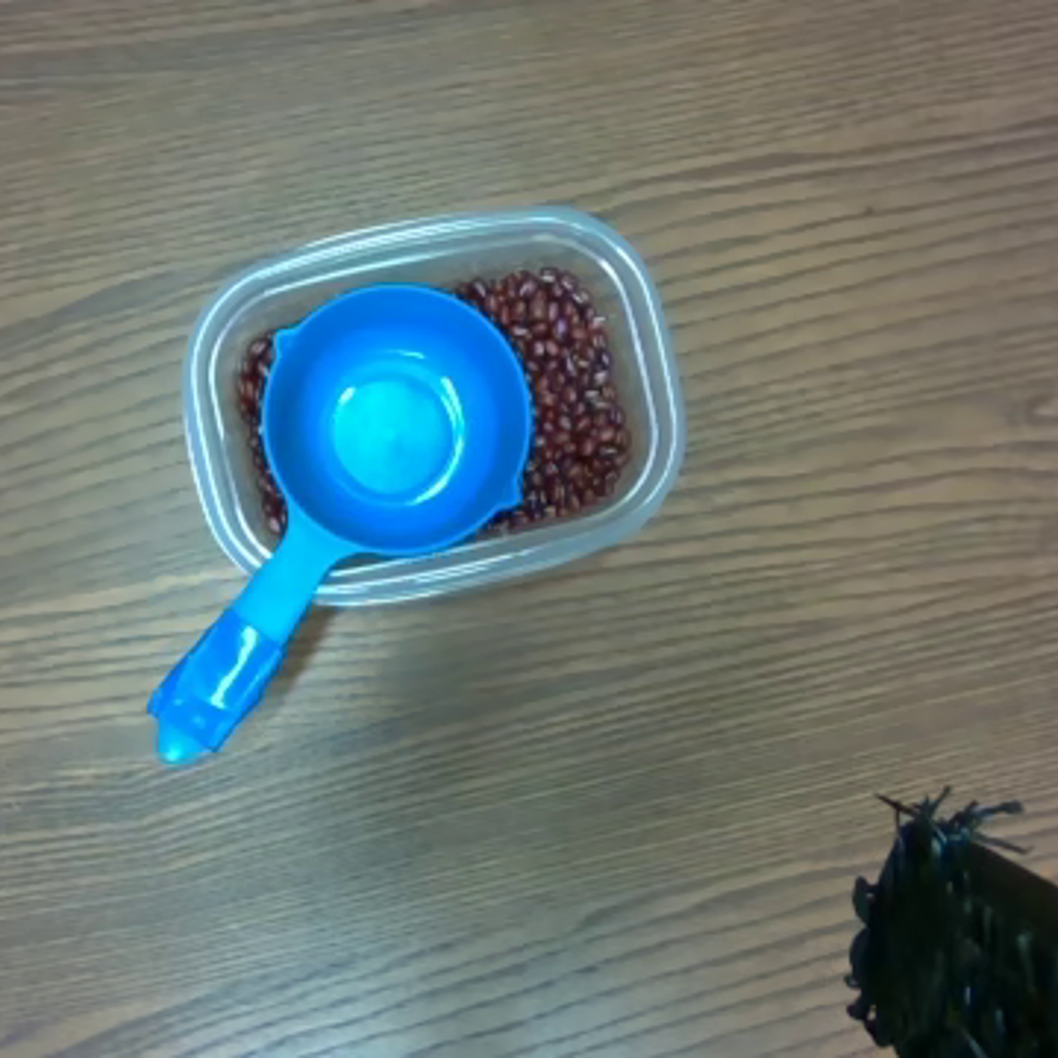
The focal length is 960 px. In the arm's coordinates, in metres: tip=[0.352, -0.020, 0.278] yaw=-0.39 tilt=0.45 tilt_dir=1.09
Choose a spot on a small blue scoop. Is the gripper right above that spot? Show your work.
Small blue scoop: at (401, 407)
Going straight down, the gripper lands at: (392, 626)
Gap right in the image: about 0.002 m
Gap up in the image: about 0.081 m
Image right, in the arm's axes = (cos(yaw), sin(yaw)) = (cos(-0.39), sin(-0.39)) = (0.925, -0.380)
Image up, in the arm's axes = (-sin(yaw), cos(yaw)) = (0.380, 0.925)
Move = gap right * image right + gap up * image up = 0.002 * (0.925, -0.380) + 0.081 * (0.380, 0.925) = (0.033, 0.074) m
Goal = tip + move = (0.352, -0.020) + (0.033, 0.074) = (0.385, 0.054) m
Distance to move = sqrt(0.033^2 + 0.074^2) = 0.081 m
Lined up (within 0.02 m)? 0.081 >= 0.02, so no
